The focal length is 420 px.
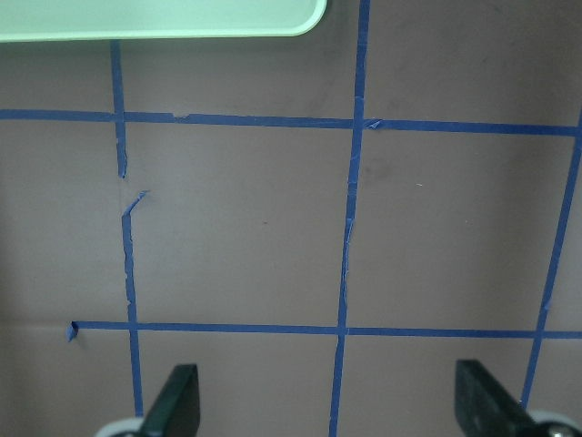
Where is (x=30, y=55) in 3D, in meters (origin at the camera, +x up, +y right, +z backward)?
(0.160, -0.256, -0.411)

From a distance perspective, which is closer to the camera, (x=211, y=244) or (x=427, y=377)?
(x=211, y=244)

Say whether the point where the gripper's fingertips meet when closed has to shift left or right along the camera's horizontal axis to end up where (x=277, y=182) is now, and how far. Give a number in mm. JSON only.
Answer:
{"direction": "left", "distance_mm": 28}

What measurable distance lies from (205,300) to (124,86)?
0.803 ft

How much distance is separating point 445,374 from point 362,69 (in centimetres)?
37.1

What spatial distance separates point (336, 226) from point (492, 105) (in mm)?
202

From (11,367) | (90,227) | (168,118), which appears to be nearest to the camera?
(168,118)

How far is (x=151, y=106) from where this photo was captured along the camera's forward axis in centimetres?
42.6

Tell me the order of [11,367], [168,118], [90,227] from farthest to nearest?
[11,367], [90,227], [168,118]

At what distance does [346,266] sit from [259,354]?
0.493 feet

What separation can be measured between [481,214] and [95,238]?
42.4 centimetres

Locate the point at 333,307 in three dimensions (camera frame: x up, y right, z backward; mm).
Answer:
(-101, 48, -489)

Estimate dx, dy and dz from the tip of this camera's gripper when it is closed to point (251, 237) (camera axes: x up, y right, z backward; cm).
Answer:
(3.9, -5.7, -30.4)

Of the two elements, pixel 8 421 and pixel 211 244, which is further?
pixel 8 421

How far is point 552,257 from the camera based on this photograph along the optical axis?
47.9 centimetres

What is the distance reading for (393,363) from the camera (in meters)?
0.51

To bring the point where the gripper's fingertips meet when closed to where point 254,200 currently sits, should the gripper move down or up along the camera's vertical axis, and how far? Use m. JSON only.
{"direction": "up", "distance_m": 0.078}

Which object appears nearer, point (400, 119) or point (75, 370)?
point (400, 119)

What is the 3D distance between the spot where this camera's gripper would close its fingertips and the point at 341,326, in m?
0.34

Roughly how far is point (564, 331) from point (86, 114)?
59.1cm

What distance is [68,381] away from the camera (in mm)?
508

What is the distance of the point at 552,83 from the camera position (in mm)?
428

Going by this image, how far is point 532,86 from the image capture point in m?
0.43

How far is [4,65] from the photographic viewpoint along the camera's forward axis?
1.353 ft

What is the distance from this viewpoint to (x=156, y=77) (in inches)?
16.49

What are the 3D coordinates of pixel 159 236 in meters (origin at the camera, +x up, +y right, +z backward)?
(-0.018, -0.145, -0.462)

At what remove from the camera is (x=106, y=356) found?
0.50 meters
